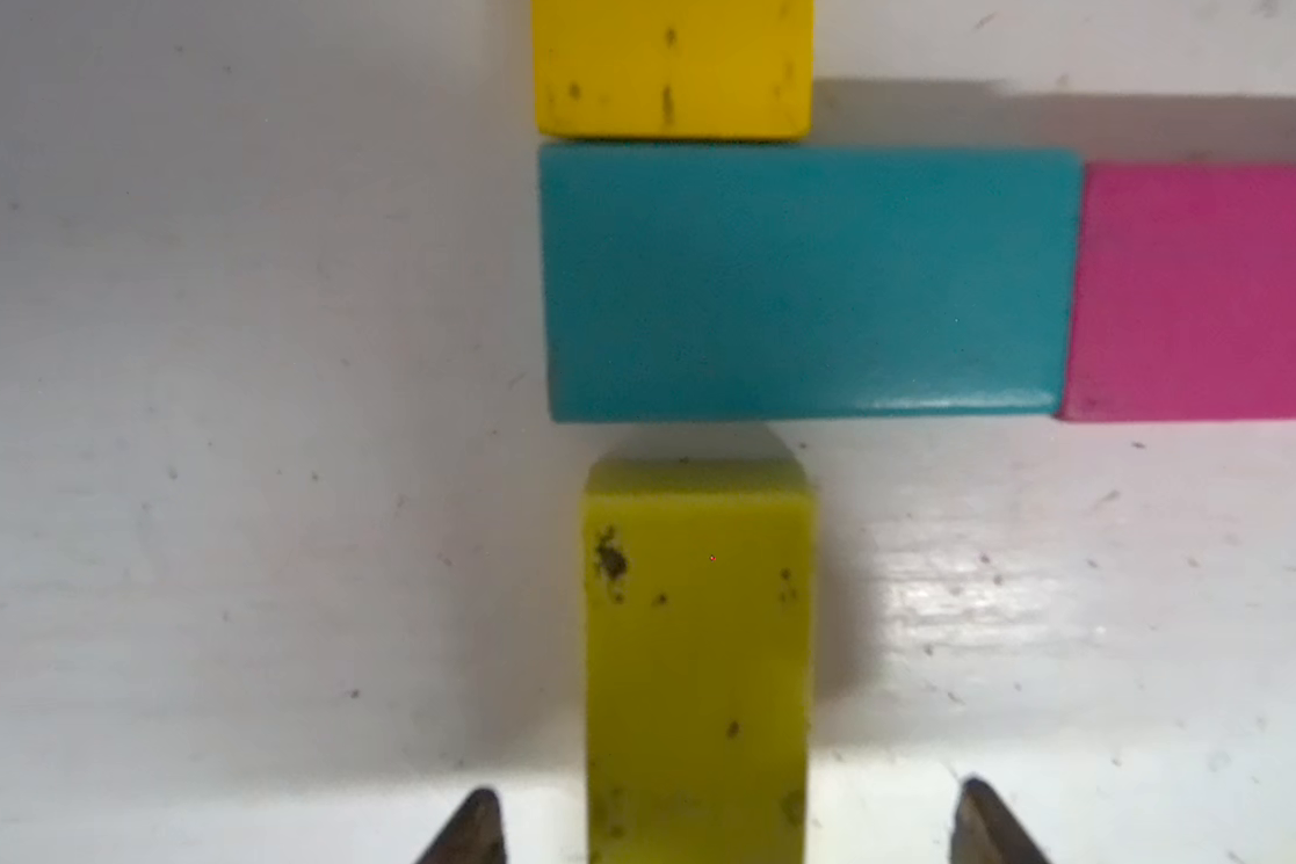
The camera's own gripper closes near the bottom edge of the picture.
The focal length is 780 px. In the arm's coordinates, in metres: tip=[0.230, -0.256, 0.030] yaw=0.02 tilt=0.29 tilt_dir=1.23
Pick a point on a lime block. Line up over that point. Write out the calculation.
Lime block: pixel (695, 633)
Spot straight below the gripper: (719, 803)
Offset right in the picture: about -0.004 m
Offset up in the picture: about 0.022 m
Picture right, in the arm's axes = (cos(yaw), sin(yaw)) = (cos(0.02), sin(0.02)) = (1.000, 0.020)
Picture up, in the arm's axes = (-sin(yaw), cos(yaw)) = (-0.020, 1.000)
Move = offset right * picture right + offset up * picture up = -0.004 * (1.000, 0.020) + 0.022 * (-0.020, 1.000) = (-0.004, 0.022) m
New position = tip + move = (0.230, -0.256) + (-0.004, 0.022) = (0.226, -0.234) m
Length of the move = sqrt((-0.004)^2 + 0.022^2) = 0.022 m
Lined up already (within 0.02 m)? 0.022 >= 0.02, so no
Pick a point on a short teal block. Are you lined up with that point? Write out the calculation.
Short teal block: pixel (805, 284)
Spot straight below the gripper: (719, 803)
Offset right in the picture: about 0.009 m
Offset up in the picture: about 0.061 m
Picture right, in the arm's axes = (cos(yaw), sin(yaw)) = (cos(0.02), sin(0.02)) = (1.000, 0.020)
Picture up, in the arm's axes = (-sin(yaw), cos(yaw)) = (-0.020, 1.000)
Move = offset right * picture right + offset up * picture up = 0.009 * (1.000, 0.020) + 0.061 * (-0.020, 1.000) = (0.008, 0.061) m
New position = tip + move = (0.230, -0.256) + (0.008, 0.061) = (0.238, -0.195) m
Length of the move = sqrt(0.008^2 + 0.061^2) = 0.062 m
Lined up (within 0.02 m)? 0.062 >= 0.02, so no
